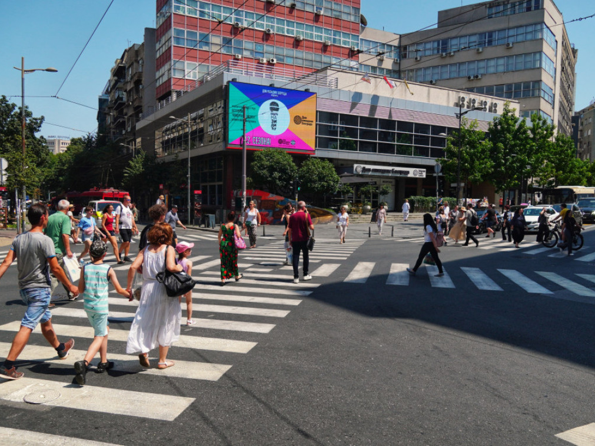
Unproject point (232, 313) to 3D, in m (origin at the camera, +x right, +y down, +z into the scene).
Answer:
(-1.06, 1.47, 7.52)

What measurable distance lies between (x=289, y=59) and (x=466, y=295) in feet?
156

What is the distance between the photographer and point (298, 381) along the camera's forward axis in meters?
4.66

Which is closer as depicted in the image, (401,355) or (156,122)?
(401,355)

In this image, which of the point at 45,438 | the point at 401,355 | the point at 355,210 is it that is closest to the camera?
the point at 45,438

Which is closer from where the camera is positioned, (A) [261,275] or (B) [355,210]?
(A) [261,275]

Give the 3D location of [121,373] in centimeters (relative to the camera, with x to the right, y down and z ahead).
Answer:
(-186, 159, 489)

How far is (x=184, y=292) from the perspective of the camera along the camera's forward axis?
493 centimetres

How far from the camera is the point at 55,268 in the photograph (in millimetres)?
4935

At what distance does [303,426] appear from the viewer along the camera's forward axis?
3.73 meters

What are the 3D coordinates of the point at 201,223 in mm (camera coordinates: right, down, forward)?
(-7631, 71, 36890)

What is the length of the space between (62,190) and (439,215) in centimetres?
7051

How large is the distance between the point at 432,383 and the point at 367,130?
4124 centimetres

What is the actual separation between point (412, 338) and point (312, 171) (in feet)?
99.5

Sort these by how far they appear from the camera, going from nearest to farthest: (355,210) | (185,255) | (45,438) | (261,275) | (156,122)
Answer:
(45,438)
(185,255)
(261,275)
(355,210)
(156,122)

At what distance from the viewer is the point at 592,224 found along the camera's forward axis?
35488mm

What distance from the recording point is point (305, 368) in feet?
16.5

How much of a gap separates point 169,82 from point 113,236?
41.4 metres

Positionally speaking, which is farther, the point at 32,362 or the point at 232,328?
the point at 232,328

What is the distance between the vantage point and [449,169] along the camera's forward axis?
40506 mm

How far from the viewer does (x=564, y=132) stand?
76542 mm

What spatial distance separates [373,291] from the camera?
9513mm

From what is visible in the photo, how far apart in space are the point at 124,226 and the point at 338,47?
158 ft
